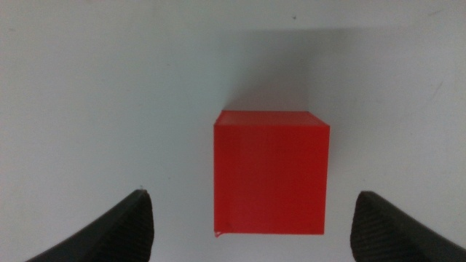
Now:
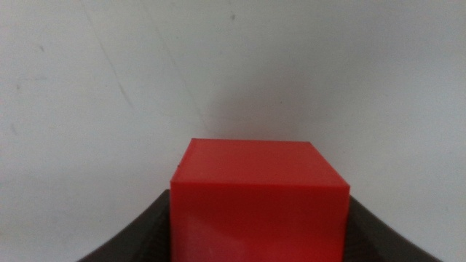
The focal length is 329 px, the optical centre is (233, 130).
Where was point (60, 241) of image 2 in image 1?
out of view
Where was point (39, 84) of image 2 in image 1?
out of view
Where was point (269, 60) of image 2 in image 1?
out of view
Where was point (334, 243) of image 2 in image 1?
on the gripper
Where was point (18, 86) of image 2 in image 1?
out of view
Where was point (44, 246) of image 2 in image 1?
out of view
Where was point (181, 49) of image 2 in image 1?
out of view
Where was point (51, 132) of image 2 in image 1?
out of view
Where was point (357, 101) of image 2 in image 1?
out of view
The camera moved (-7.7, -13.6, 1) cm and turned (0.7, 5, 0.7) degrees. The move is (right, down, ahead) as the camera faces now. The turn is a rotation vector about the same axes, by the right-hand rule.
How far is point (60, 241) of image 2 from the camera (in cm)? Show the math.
Match in image 1: out of view, so can't triangulate
Estimated depth ≈ 15.9 cm
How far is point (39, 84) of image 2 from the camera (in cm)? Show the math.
Match in image 1: out of view, so can't triangulate
Estimated depth ≈ 14.4 cm
